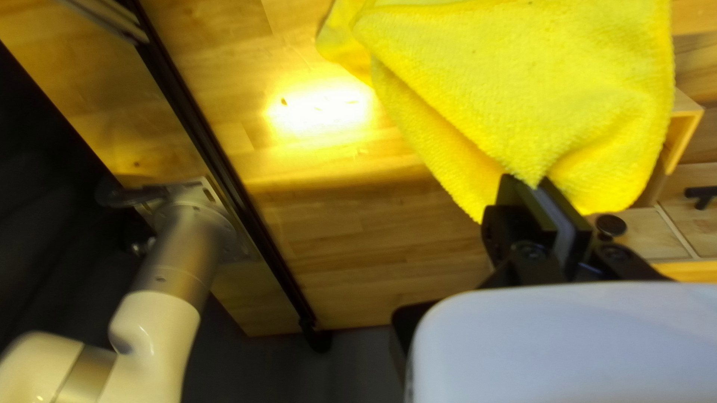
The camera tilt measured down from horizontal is 47 degrees.
